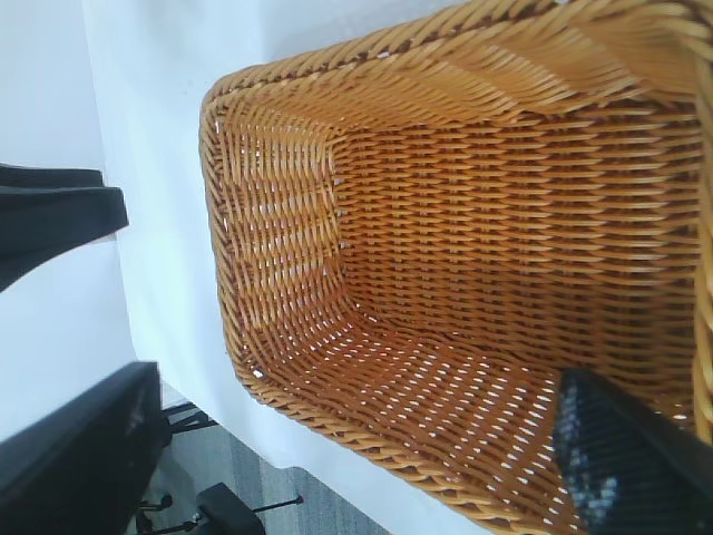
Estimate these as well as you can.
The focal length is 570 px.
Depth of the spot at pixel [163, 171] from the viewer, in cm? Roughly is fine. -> 60 cm
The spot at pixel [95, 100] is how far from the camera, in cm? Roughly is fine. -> 72 cm
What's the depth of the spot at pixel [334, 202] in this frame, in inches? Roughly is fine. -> 15 in
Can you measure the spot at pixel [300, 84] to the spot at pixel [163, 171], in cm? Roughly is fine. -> 39 cm
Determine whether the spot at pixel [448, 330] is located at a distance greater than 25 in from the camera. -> No
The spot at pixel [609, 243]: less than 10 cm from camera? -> No
